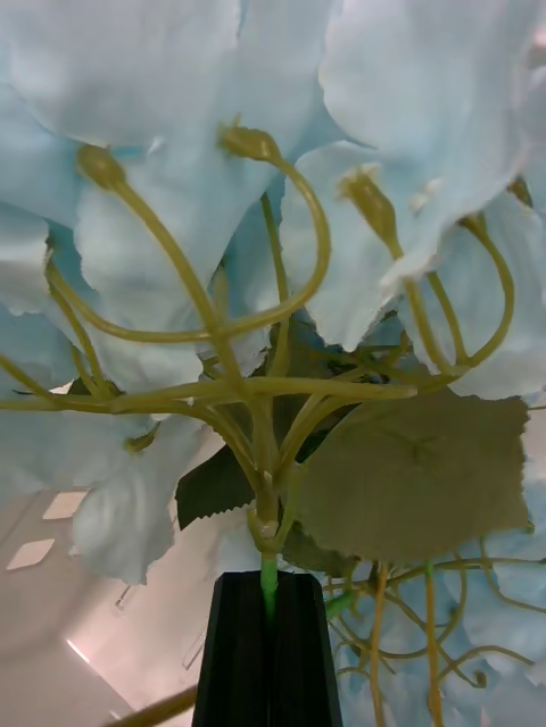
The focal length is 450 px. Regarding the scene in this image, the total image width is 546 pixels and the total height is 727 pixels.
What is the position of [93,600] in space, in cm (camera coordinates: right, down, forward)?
(-10.0, 13.4, 24.9)

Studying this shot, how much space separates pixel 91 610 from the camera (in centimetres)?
24.8

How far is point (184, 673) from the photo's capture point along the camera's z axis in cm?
23.5

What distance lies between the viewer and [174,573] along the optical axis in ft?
0.81

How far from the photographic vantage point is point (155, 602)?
0.804 feet

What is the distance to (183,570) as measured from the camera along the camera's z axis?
24.7 cm

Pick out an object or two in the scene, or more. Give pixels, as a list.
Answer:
- pale blue flower (147, 68)

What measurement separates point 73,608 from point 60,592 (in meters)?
0.02

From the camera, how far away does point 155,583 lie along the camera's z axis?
248mm

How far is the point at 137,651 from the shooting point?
0.789 ft

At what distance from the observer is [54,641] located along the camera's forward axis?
9.41 inches

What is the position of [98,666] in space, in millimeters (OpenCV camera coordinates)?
(-94, 166, 241)
